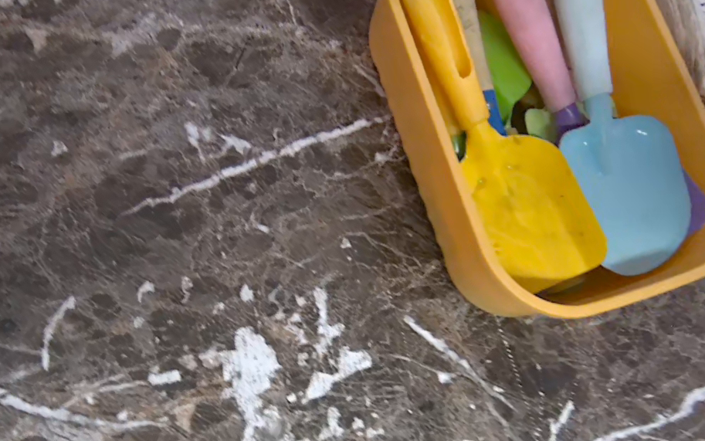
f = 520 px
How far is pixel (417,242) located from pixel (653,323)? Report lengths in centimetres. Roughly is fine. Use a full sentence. The distance from pixel (417,242) to pixel (653,323) is 17cm.
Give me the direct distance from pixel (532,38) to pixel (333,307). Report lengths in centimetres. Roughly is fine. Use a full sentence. The real-world distance between pixel (532,38) and pixel (333,307) is approximately 19cm.
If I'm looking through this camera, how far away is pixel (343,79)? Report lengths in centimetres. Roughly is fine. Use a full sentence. The range from the camera to pixel (343,79) is 38cm.
